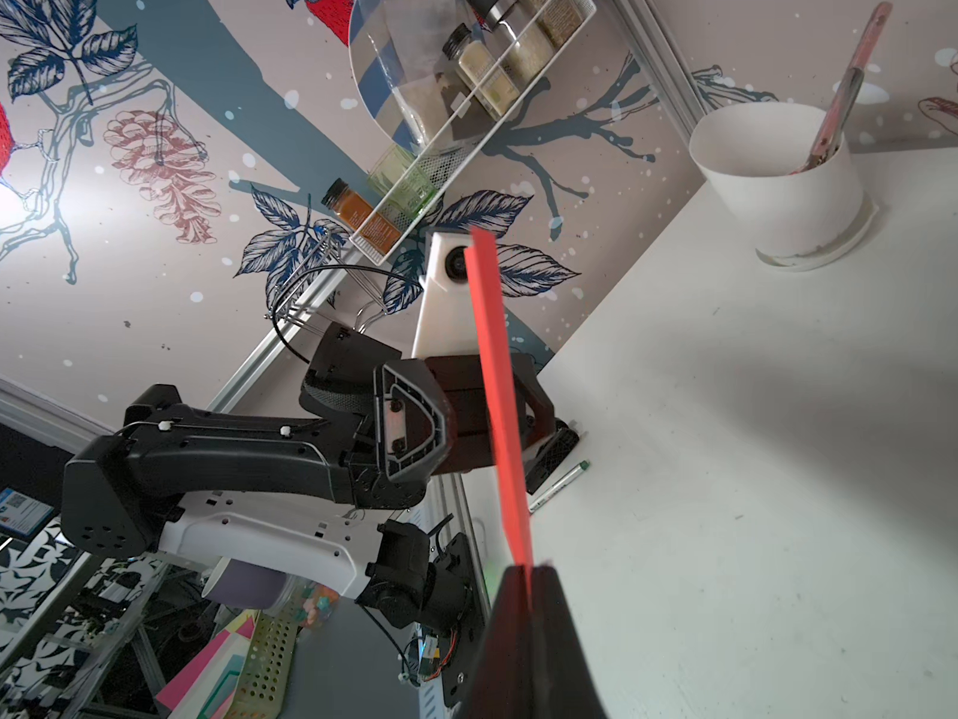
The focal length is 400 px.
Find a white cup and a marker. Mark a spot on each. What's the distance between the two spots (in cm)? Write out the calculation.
White cup: pixel (802, 215), depth ≈ 41.3 cm
Marker: pixel (582, 465), depth ≈ 52.6 cm
Difference in the image plane ≈ 33.9 cm
Depth difference = 52.6 - 41.3 = 11.3 cm
Total distance = sqrt(difference in the image plane^2 + depth difference^2) = sqrt(33.9^2 + 11.3^2) = 35.7 cm
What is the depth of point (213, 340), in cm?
64.4
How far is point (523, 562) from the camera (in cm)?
8.8
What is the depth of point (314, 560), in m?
0.399
